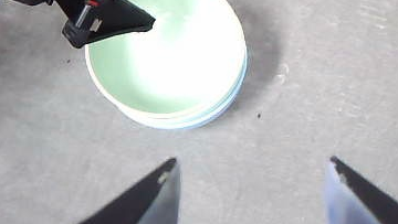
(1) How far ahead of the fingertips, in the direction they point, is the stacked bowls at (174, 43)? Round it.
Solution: roughly 36 cm
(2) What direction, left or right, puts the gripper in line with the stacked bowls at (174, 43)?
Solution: left
